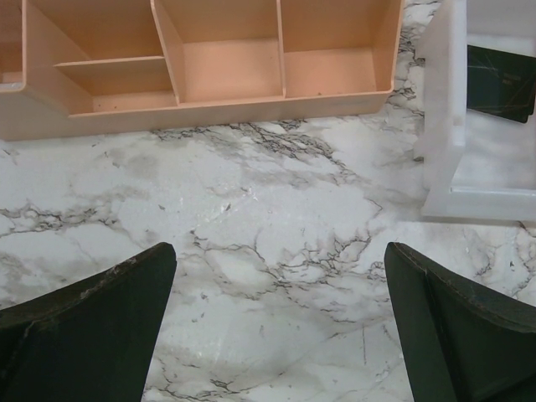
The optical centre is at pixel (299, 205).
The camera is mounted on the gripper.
### With the camera at the origin and axes x right, y down, z forward, what are the coordinates of the black card in centimetres?
(17.8, -11.7, 31.3)

